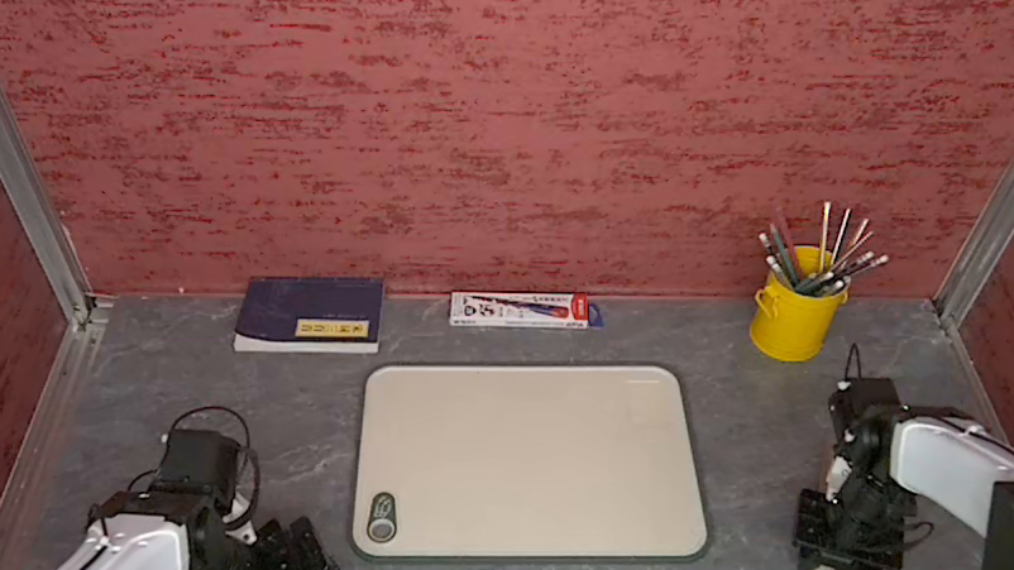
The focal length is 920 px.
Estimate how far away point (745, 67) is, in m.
1.001
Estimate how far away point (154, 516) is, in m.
0.645
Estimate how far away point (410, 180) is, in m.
1.123
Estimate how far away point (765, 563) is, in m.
0.993
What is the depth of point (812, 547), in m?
0.889
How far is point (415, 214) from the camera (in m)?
1.166
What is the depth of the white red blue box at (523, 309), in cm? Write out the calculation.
Opposite edges: (444, 309), (602, 309)
Physical size ≈ 21.1 cm
Apparent size = 602 - 444 = 158 px
Depth = focal length * physical size / apparent size = 920 * 21.1 / 158 = 122.9 cm
